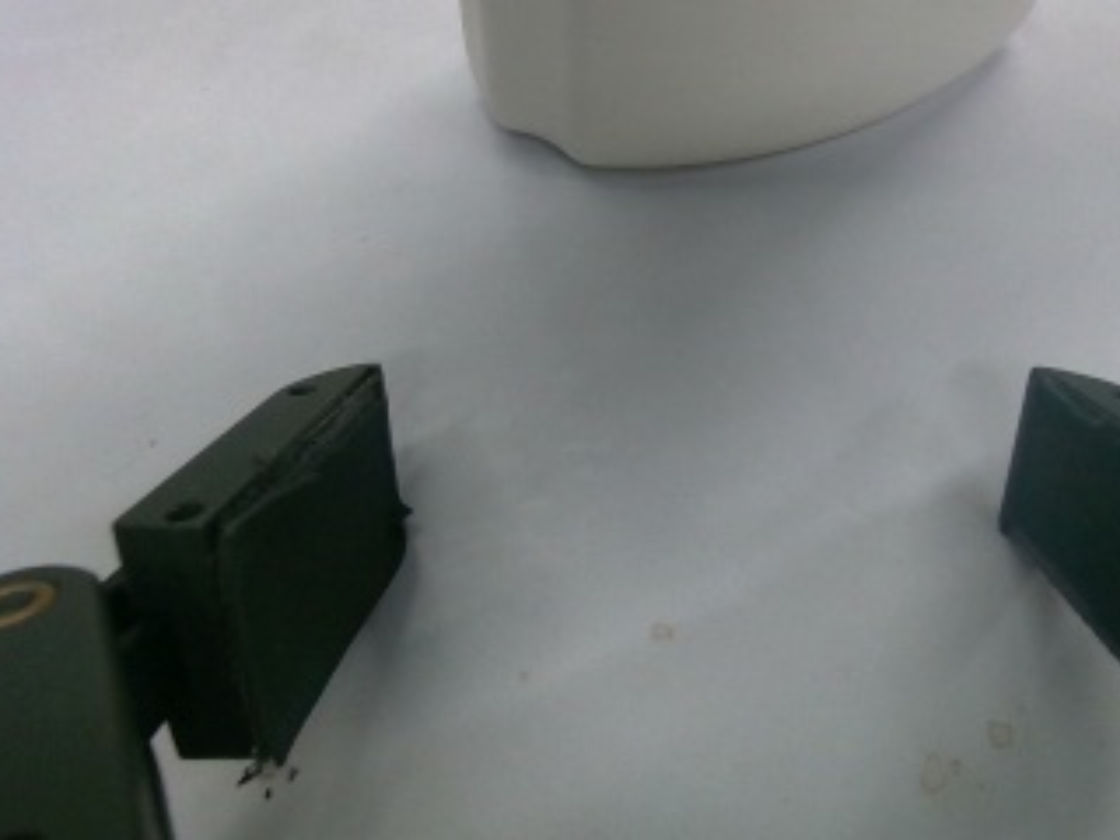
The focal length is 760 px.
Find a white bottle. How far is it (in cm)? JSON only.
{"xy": [656, 82], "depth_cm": 11.1}
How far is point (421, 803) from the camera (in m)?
0.088
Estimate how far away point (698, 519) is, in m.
0.102
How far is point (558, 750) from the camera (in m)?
0.090
